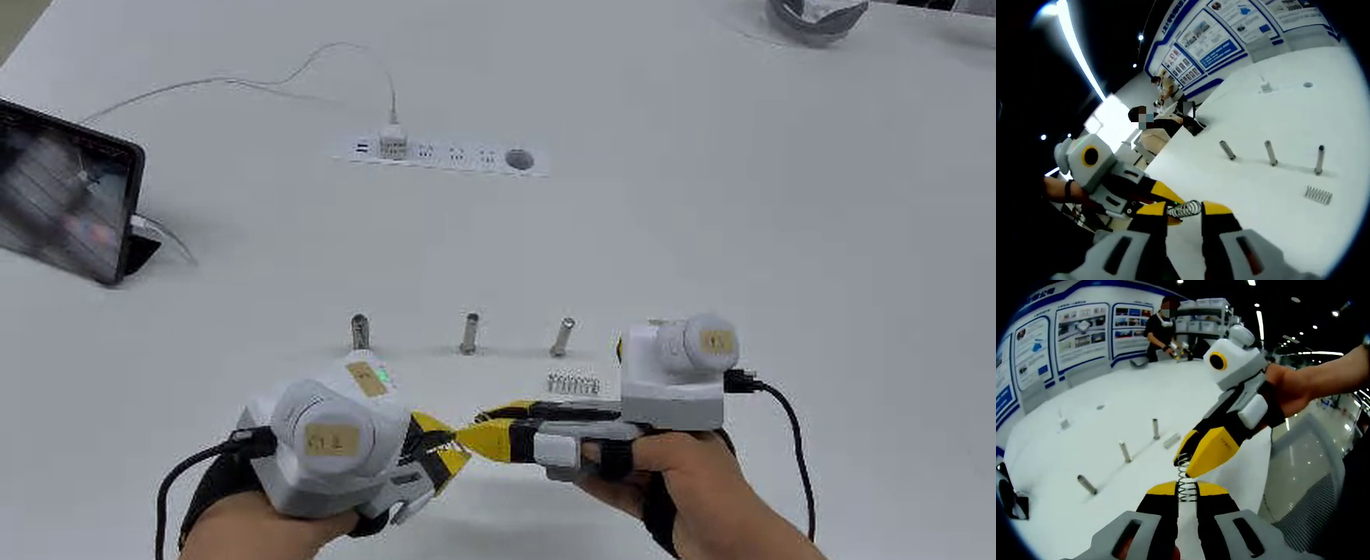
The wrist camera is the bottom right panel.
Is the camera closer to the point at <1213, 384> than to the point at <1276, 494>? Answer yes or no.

No

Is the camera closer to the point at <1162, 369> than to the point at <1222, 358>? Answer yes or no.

No

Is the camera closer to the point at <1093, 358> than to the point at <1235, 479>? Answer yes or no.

No

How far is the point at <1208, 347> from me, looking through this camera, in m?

2.104

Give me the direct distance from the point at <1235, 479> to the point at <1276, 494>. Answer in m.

0.119

